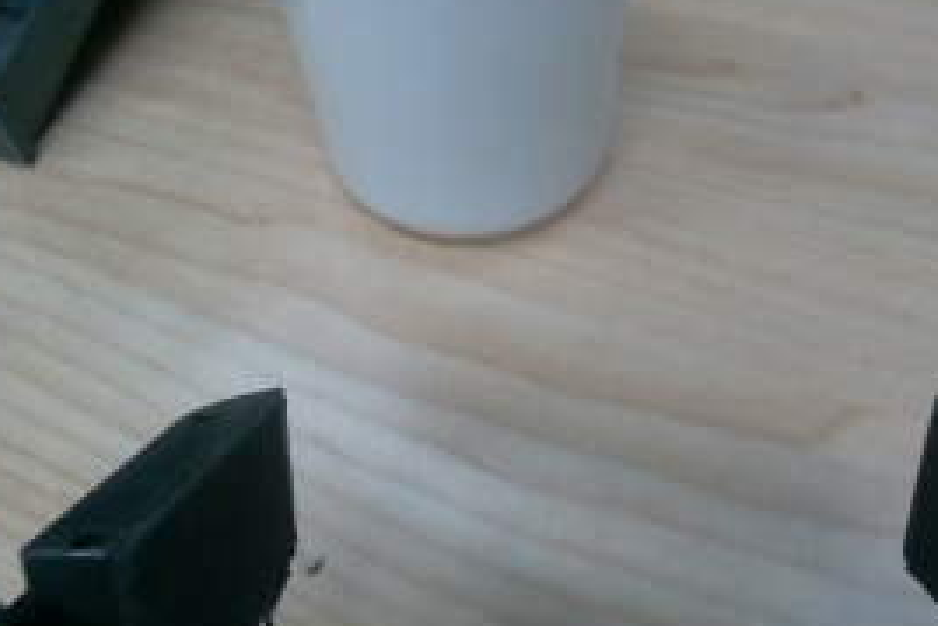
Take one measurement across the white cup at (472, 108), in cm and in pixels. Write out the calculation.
Real size ≈ 5.9 cm
Opposite edges: (316, 108), (610, 108)
Size in pixels = 610 - 316 = 294 px
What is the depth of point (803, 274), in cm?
16.7
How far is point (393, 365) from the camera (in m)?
0.155
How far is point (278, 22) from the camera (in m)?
0.216
